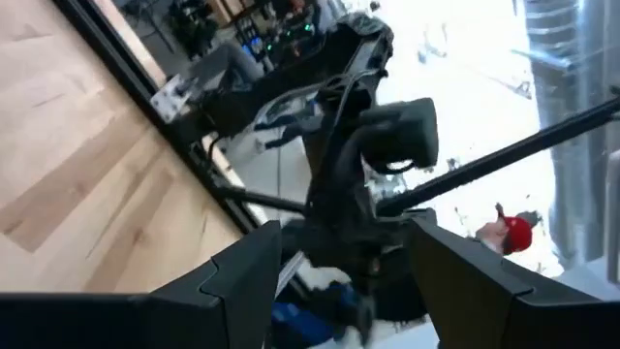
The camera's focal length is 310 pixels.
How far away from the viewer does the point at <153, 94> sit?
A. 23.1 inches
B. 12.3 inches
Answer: A
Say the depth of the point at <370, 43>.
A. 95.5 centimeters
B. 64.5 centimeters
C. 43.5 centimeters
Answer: C
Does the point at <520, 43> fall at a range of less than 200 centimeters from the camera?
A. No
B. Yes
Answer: A
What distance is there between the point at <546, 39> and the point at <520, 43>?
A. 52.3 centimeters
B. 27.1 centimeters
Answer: A
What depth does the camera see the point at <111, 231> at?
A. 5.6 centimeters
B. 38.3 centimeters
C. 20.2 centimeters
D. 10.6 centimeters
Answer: B
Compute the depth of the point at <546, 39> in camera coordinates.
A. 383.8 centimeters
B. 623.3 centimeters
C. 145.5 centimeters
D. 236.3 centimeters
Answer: D
